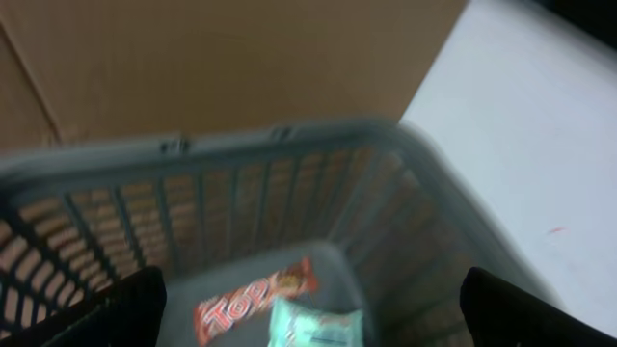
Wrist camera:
(1) Can you tell me the distance from the gripper's fingers to the red Top bar at [256, 299]? Answer in a sentence.
Solution: The Euclidean distance from the gripper fingertips to the red Top bar at [256, 299] is 37.2 centimetres.
(2) Please tell me how far I should go up or down in the gripper frame to center on the mint packet at [313, 326]. Answer in a sentence.
Solution: The end-effector-frame vertical offset from the gripper line to the mint packet at [313, 326] comes out to 29.6 centimetres down.
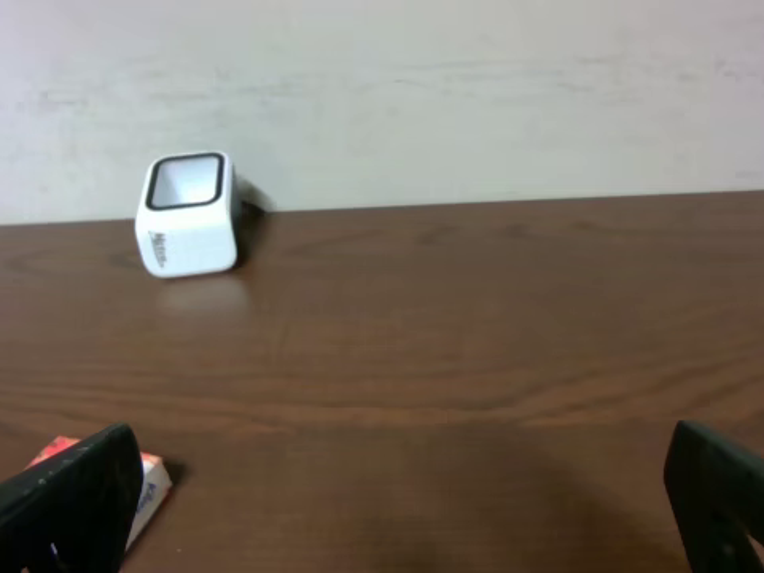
(3) Can you tell me the distance from the gripper's fingers to the orange box at [153, 483]? Answer in a sentence.
Solution: The Euclidean distance from the gripper fingertips to the orange box at [153, 483] is 4.4 centimetres.
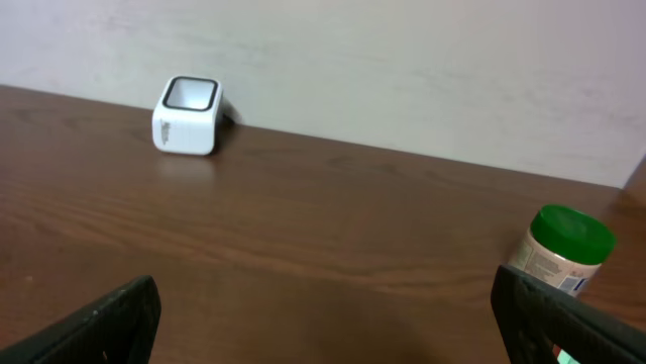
(4) Can you tell me the distance from the gripper's fingers to the green-lidded jar at [565, 251]? Answer in a sentence.
Solution: The Euclidean distance from the gripper fingertips to the green-lidded jar at [565, 251] is 31.2 centimetres.
